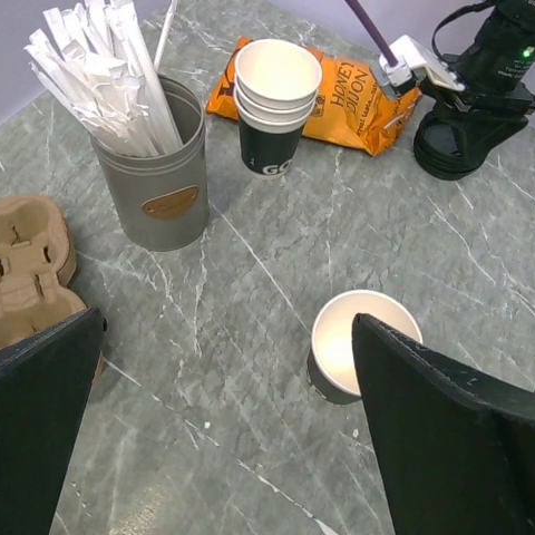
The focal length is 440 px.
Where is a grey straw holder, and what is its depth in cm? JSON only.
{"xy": [158, 194], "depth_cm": 40.5}
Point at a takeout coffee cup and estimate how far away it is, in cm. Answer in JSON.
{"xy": [331, 368], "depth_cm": 34.5}
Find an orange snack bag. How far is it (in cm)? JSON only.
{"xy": [353, 116], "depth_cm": 57.3}
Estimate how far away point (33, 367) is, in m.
0.102
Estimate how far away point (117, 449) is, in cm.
40.3
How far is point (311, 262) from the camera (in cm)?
50.1
